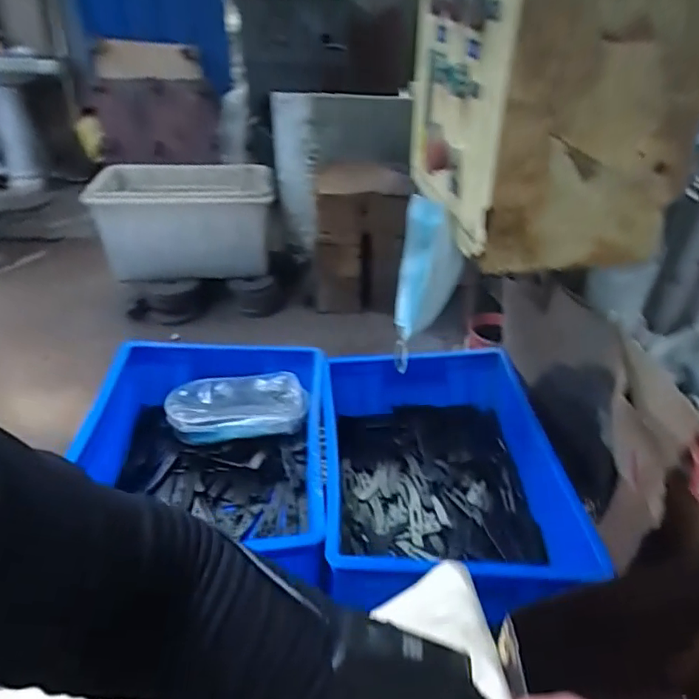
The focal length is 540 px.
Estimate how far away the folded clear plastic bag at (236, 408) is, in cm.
82.9
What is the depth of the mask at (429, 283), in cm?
65.6
